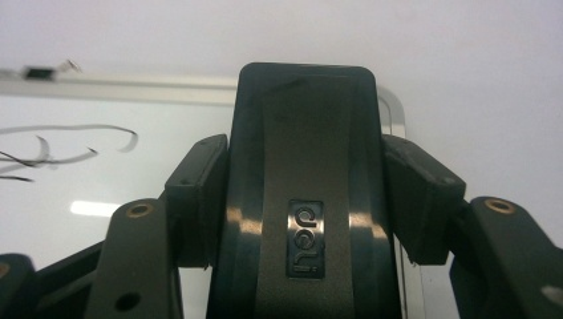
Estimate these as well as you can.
| the black eraser @ <304, 153> distance from viewpoint | 8.3 centimeters |
| d(pixel <113, 185>, the black eraser @ <304, 153>) | 10.5 centimeters |
| foreground pick, pixel <113, 185> vs pixel <238, 212> | Pixel <238, 212> |
| distance from camera to pixel <222, 85> | 15.9 centimeters |
| camera distance pixel <33, 165> minus pixel <292, 215> | 6.9 centimeters |
| viewer distance to pixel <449, 96> | 16.3 centimeters |
